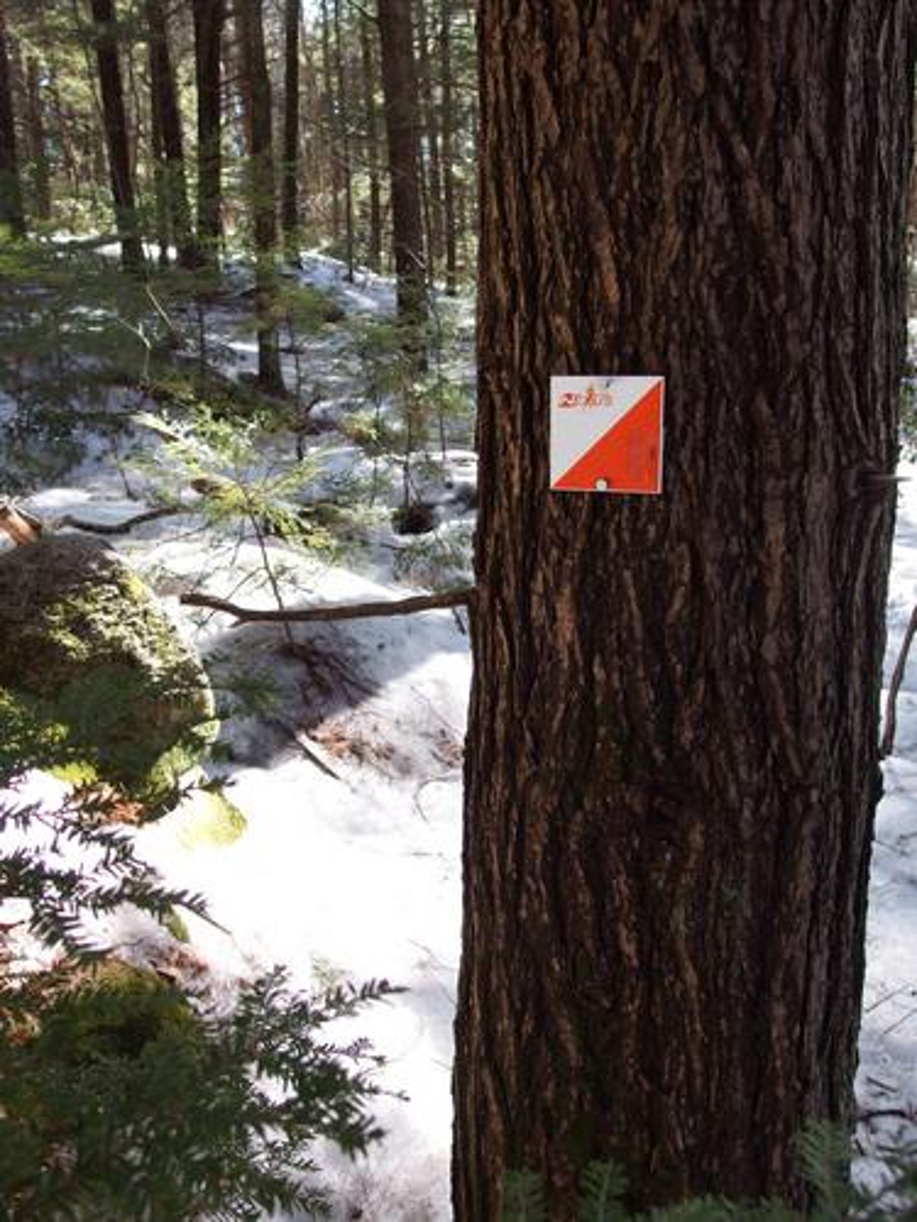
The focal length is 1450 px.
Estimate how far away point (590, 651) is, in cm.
129.7
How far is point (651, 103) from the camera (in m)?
1.191
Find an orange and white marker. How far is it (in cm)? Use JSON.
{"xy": [607, 433], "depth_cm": 125.1}
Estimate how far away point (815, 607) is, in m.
1.269
